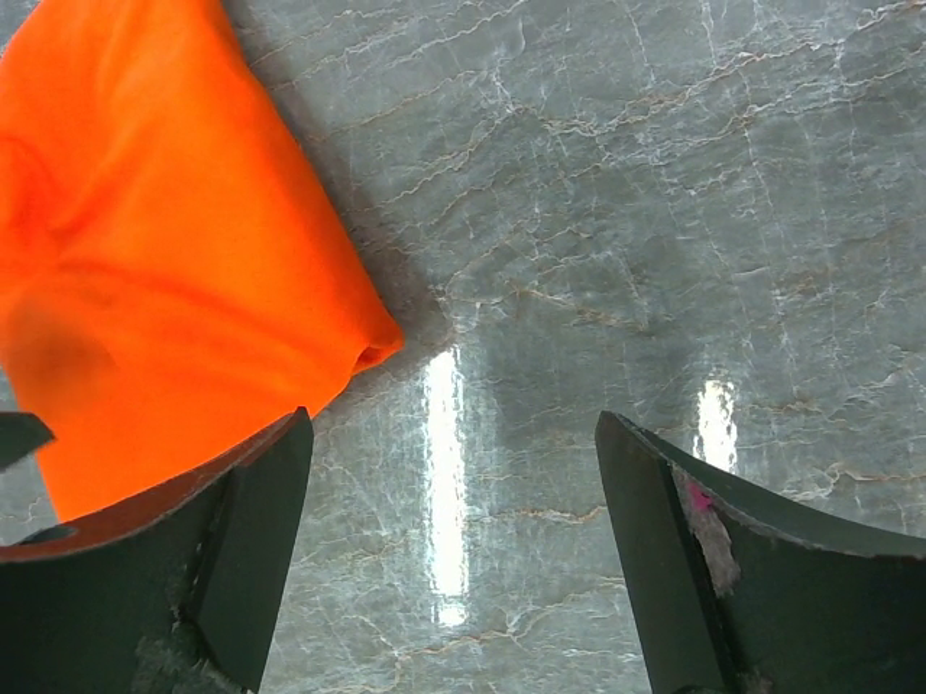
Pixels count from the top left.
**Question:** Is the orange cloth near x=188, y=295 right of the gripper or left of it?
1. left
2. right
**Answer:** 1. left

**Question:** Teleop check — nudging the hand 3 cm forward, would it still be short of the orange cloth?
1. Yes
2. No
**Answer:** 1. Yes

